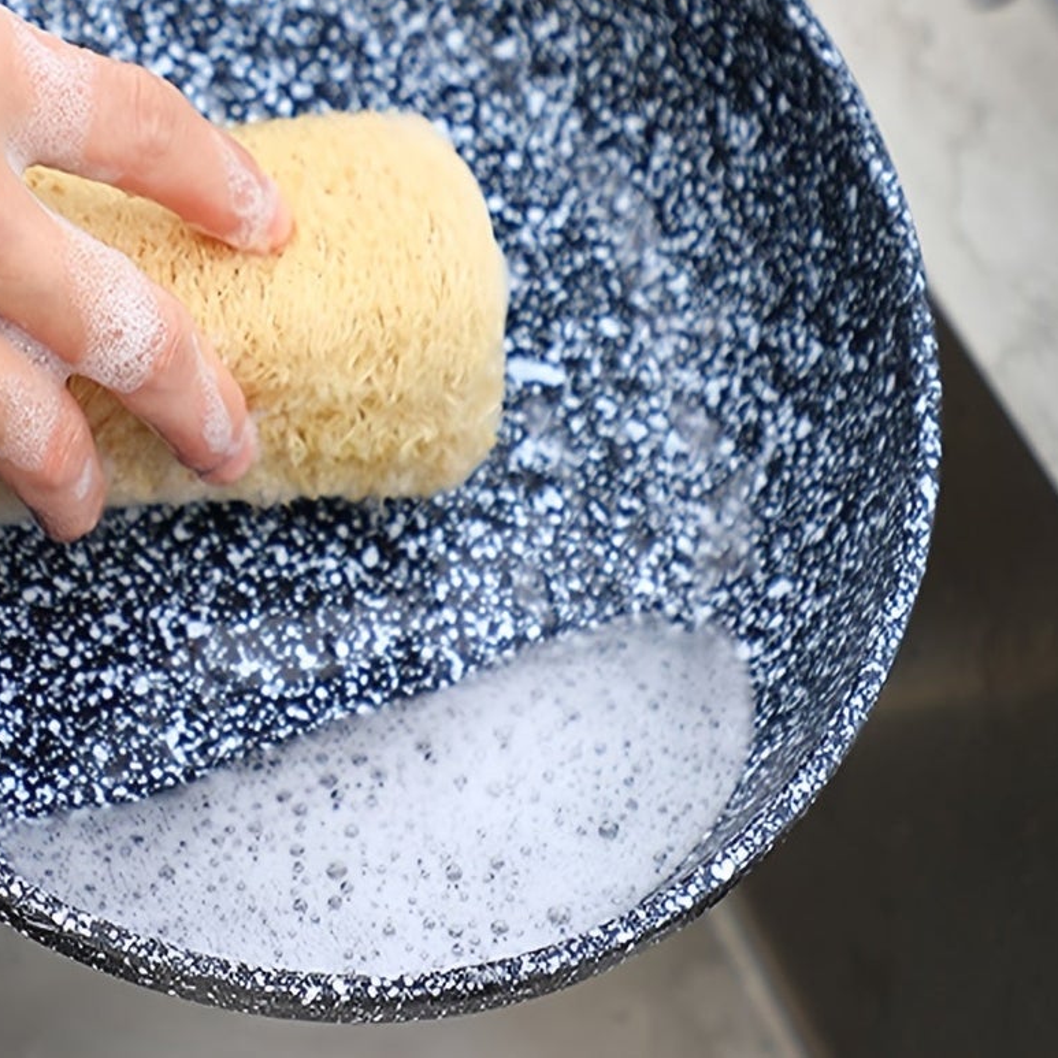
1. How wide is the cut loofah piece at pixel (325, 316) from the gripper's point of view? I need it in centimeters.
About 7.5 centimetres
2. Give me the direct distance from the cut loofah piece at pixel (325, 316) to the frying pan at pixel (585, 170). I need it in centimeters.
About 9.5 centimetres
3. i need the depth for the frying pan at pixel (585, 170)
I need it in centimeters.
About 74.1 centimetres
